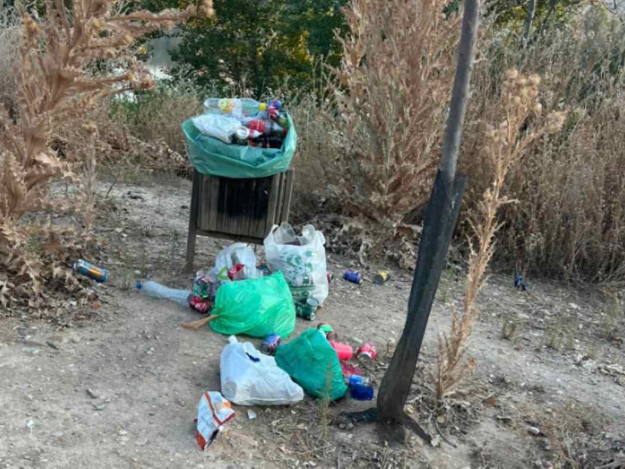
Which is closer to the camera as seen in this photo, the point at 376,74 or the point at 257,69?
the point at 376,74

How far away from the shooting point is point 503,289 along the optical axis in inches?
210

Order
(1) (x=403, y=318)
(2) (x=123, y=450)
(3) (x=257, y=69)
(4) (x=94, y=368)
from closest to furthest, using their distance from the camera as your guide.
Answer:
(2) (x=123, y=450)
(4) (x=94, y=368)
(1) (x=403, y=318)
(3) (x=257, y=69)

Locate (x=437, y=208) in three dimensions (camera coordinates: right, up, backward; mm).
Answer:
(504, 106, -2775)

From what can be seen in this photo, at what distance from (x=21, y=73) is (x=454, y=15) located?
3.44 metres

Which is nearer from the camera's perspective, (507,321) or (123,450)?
(123,450)

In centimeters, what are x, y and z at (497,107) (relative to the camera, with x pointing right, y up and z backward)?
(163, 112, -606)

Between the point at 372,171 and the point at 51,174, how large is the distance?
8.94 ft

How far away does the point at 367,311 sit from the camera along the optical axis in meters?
4.52

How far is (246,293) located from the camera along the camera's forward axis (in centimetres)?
385

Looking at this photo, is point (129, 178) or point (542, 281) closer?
point (542, 281)

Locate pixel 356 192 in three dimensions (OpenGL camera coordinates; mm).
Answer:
(369, 352, -5753)

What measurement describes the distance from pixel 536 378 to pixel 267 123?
89.0 inches

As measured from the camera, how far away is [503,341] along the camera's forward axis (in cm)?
435

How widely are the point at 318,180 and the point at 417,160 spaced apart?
3.75 ft

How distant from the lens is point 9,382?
9.94 ft

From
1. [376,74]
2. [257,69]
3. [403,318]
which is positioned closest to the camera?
[403,318]

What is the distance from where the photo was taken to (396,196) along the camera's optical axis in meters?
5.67

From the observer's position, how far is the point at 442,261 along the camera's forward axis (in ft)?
9.29

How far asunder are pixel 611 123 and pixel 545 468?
3.90 meters

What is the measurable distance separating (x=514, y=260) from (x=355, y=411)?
9.95 ft

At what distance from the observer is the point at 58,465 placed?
2.57 m

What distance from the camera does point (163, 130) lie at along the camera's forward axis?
7994mm
